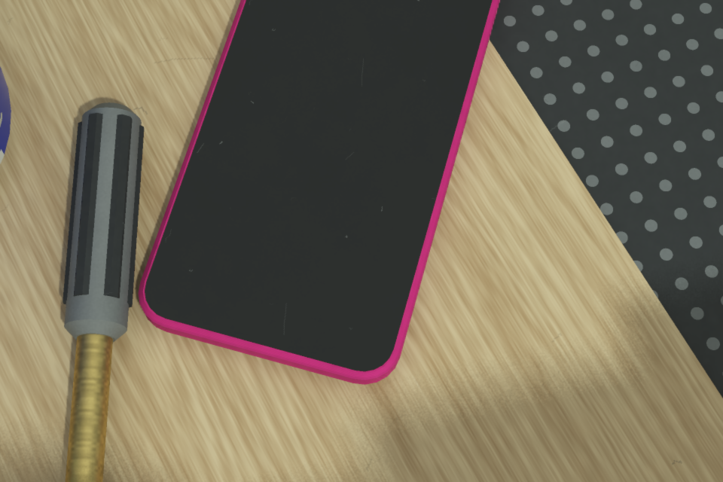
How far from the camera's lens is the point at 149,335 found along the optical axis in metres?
0.377

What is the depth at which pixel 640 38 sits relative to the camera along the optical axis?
41.2cm

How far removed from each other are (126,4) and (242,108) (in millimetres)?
55

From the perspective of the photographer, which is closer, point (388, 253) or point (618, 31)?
point (388, 253)

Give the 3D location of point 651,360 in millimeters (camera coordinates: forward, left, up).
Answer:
(375, -81, -33)

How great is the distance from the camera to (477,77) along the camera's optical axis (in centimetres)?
39.8

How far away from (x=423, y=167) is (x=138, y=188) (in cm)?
8.2

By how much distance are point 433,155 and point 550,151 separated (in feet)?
0.120

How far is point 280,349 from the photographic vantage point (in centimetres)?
36.8

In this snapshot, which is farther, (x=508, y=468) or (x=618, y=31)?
(x=618, y=31)

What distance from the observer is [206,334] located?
37.0 centimetres

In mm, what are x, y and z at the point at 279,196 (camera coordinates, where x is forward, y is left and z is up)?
(383, 24, 13)

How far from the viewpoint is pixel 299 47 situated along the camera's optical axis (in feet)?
1.311

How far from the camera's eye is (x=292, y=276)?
375mm

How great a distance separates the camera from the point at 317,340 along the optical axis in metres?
0.368

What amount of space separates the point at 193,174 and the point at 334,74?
51 mm
